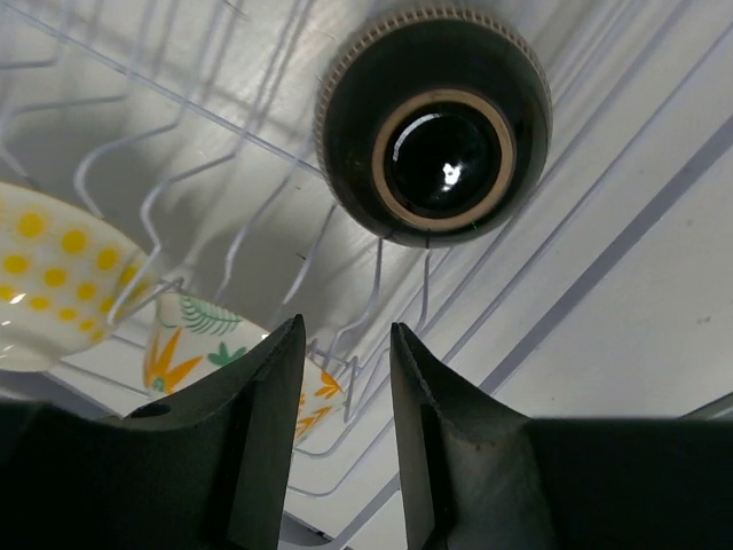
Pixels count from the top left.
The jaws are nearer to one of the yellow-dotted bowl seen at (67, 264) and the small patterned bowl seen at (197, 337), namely the small patterned bowl.
